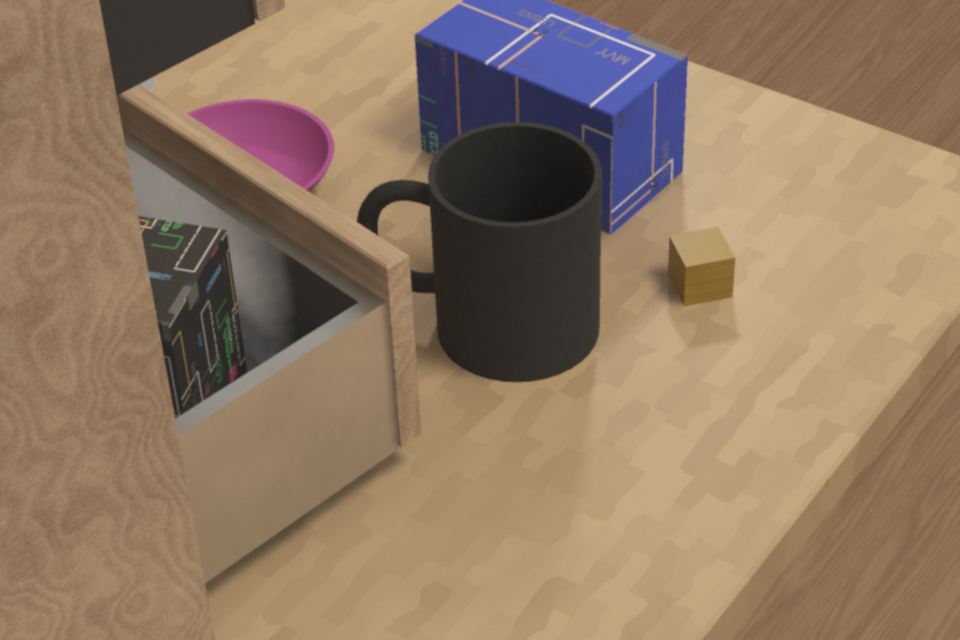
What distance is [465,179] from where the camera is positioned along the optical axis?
924 millimetres

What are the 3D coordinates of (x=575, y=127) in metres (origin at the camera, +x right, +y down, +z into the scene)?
(0.047, -0.094, 0.970)

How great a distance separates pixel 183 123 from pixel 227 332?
0.10m

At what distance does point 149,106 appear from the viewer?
88.8cm

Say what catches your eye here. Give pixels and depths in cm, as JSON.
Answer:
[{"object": "block", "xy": [701, 266], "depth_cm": 94.1}, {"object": "mug", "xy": [509, 271], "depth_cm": 87.5}]

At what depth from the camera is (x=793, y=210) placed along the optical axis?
3.309 ft

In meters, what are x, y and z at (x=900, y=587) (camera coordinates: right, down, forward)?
(0.430, 0.274, 2.037)

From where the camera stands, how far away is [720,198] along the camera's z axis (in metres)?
1.02

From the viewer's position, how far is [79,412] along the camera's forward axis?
26.60 inches

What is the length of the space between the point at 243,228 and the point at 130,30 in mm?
216

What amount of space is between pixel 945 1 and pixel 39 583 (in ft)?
7.81

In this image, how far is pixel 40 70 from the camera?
0.59 m

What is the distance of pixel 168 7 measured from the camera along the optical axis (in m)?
0.65

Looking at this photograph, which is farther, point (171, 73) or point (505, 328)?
point (171, 73)

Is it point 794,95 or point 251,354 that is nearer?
point 251,354

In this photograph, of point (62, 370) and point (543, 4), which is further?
point (543, 4)

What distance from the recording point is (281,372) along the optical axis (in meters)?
0.78

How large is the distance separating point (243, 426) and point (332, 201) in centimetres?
26.5
